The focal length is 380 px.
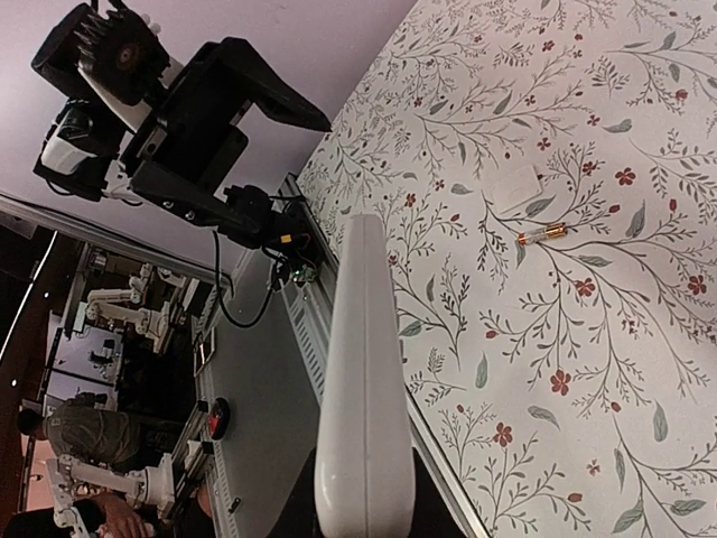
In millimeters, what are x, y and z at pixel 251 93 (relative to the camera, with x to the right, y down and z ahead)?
(-70, -111, 220)

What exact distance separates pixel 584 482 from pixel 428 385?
0.17 meters

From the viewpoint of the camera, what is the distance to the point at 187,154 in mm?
224

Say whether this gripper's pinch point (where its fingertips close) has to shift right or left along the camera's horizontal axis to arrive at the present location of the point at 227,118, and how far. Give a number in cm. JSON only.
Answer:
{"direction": "left", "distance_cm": 9.0}

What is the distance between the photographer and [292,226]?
24.31 inches

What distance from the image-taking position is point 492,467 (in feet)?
0.88

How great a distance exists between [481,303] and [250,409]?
465 millimetres

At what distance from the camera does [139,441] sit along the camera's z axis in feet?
7.24

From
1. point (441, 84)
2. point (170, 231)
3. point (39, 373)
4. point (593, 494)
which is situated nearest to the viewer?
point (593, 494)

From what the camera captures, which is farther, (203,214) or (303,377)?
(303,377)

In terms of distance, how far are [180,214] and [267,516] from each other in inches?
18.95

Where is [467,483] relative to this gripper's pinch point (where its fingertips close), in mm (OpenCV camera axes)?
(88, 128, 184)

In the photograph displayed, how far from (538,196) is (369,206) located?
10.03 inches

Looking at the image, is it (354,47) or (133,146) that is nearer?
(133,146)

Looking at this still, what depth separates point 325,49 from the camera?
670mm

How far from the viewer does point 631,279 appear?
8.97 inches

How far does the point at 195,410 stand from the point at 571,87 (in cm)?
91.4

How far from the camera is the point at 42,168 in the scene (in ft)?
1.27

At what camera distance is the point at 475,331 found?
32.6cm

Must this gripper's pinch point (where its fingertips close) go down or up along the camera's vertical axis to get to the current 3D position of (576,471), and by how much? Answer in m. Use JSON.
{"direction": "down", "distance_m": 0.091}

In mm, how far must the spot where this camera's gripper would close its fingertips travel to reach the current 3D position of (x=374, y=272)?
54

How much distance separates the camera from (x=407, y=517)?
2.10 inches

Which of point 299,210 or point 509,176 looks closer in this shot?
point 509,176

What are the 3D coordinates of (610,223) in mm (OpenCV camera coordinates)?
(193, -34, 252)

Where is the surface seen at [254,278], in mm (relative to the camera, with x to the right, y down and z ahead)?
(-217, 22, 768)

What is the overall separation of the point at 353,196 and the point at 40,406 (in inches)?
149.16

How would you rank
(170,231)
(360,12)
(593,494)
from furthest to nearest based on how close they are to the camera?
(170,231), (360,12), (593,494)
